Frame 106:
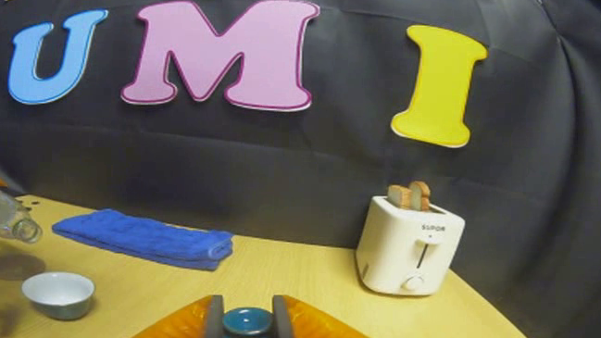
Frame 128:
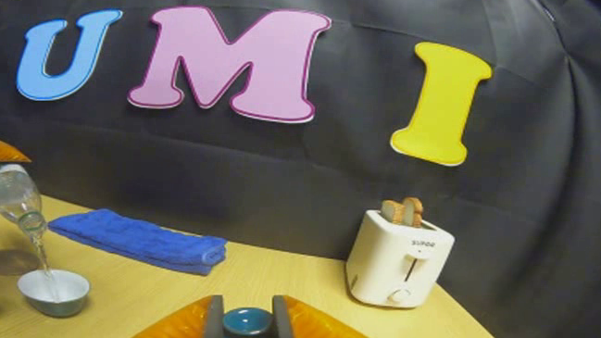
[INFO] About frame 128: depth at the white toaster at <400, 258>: 36 centimetres
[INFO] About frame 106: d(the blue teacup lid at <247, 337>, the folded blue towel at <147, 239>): 40 centimetres
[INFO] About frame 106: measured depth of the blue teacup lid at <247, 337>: 10 centimetres
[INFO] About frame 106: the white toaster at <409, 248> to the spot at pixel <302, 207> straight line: 25 centimetres
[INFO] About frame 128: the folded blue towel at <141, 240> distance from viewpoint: 42 centimetres
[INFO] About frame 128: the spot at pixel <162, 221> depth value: 55 centimetres
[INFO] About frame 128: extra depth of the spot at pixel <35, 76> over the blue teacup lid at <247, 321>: 32 centimetres
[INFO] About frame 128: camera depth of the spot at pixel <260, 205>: 54 centimetres
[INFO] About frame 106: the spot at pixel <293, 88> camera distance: 49 centimetres
